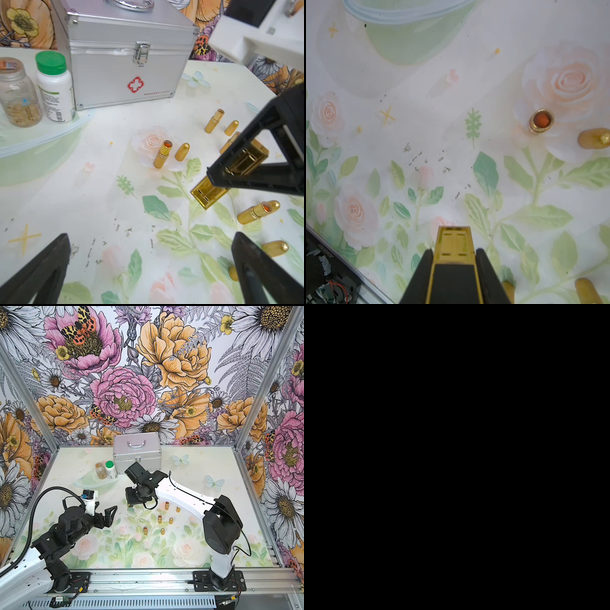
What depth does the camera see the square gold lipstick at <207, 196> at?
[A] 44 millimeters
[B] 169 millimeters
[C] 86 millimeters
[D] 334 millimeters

B

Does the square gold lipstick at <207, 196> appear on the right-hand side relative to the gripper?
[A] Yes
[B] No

A

